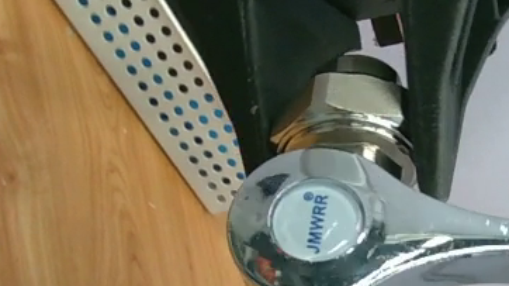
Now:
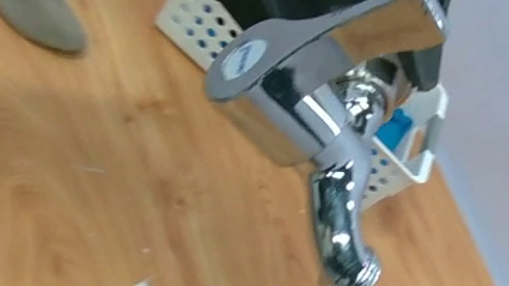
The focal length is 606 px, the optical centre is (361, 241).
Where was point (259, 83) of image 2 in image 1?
moved
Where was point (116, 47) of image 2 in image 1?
out of view
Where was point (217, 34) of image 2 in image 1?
out of view
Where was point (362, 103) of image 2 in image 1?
moved
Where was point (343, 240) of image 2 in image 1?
moved
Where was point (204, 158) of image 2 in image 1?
[48, 124]
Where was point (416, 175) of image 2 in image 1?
hidden
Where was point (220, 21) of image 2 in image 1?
out of view
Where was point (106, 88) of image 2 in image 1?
out of view
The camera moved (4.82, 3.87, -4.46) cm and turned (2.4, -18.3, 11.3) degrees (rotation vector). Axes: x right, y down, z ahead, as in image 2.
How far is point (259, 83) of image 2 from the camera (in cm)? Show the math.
In image 1: it moved, so can't triangulate
Depth by eye ≈ 14.9 cm
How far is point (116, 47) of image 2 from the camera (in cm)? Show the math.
In image 1: out of view, so can't triangulate
Depth by eye ≈ 50.4 cm
